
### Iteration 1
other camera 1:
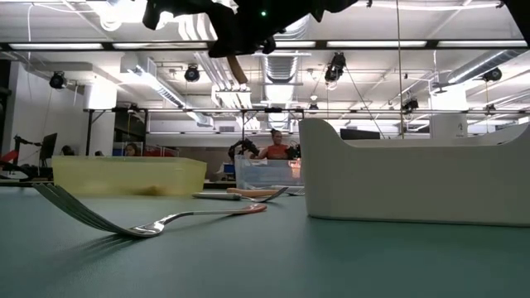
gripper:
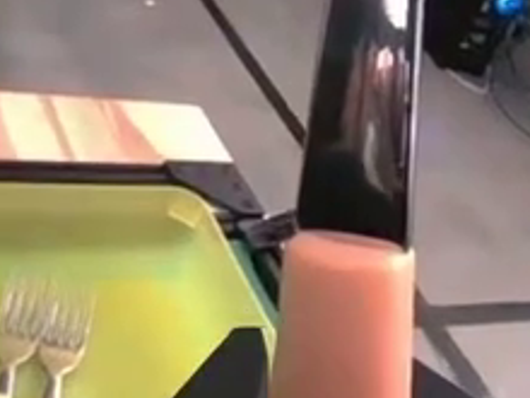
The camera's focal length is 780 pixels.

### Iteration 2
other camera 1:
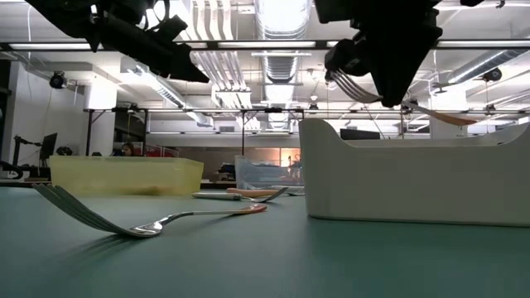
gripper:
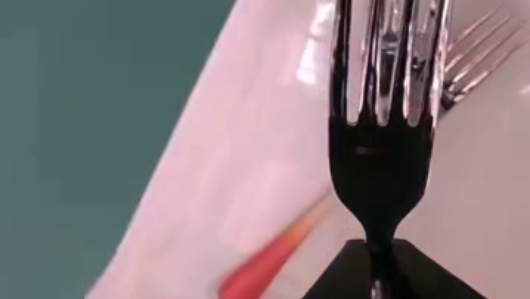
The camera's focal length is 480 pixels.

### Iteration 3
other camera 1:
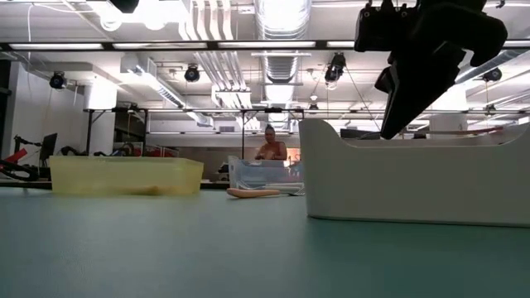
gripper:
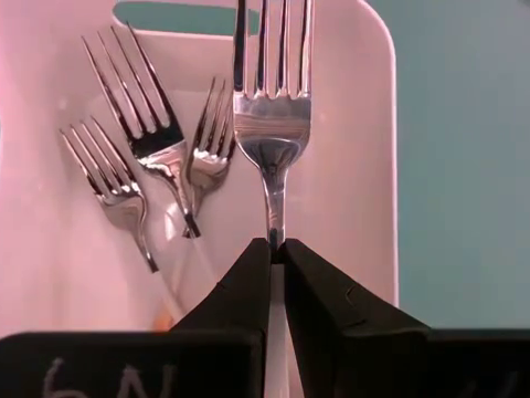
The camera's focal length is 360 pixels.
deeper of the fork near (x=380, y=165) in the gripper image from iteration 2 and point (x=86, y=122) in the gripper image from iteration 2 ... point (x=86, y=122) in the gripper image from iteration 2
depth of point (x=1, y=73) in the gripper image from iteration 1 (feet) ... 7
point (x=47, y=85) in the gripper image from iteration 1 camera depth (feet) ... 7
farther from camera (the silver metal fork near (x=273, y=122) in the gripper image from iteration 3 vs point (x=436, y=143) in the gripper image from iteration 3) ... point (x=436, y=143) in the gripper image from iteration 3
